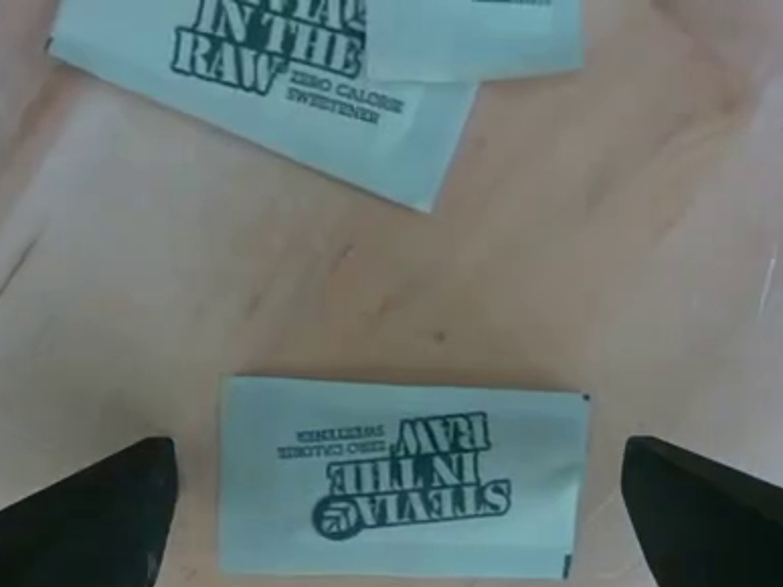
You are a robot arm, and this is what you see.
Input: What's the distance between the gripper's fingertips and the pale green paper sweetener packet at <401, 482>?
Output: 5 mm
